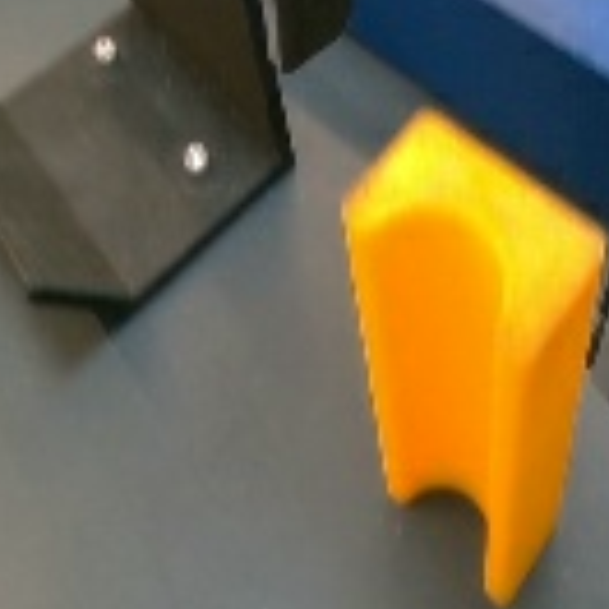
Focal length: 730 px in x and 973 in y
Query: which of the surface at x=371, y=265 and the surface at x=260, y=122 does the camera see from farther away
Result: surface at x=260, y=122
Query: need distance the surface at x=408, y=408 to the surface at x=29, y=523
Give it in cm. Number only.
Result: 13.5
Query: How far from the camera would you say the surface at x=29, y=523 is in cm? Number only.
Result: 24.9
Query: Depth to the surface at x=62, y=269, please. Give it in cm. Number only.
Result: 26.3
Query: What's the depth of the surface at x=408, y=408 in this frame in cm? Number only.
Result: 19.1
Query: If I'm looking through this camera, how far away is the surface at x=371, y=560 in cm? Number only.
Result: 22.0
